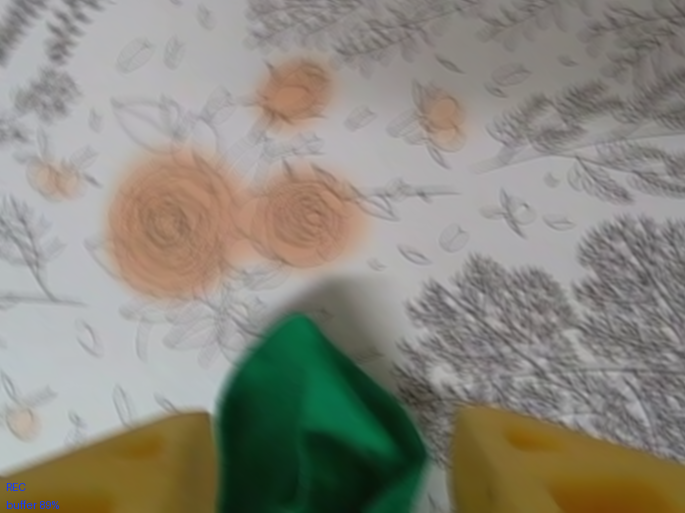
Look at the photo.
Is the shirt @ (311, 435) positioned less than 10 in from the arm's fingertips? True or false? true
